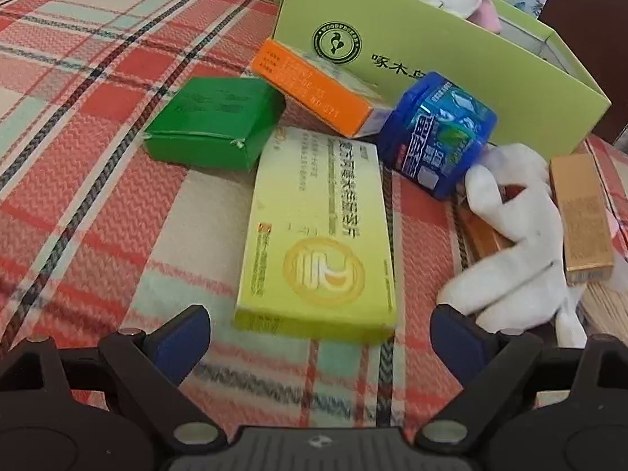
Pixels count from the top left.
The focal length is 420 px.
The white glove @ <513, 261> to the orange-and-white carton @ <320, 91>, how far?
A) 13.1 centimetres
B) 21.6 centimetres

A

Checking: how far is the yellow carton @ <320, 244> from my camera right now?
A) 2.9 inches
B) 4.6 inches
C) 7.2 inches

C

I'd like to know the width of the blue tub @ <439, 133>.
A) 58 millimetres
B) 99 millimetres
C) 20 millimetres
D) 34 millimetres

A

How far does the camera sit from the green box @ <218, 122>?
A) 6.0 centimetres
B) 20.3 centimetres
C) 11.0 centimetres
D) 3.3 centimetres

B

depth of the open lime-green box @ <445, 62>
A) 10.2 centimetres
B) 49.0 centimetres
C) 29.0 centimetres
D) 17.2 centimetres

C

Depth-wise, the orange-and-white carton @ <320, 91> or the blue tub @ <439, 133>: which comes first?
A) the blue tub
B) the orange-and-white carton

B

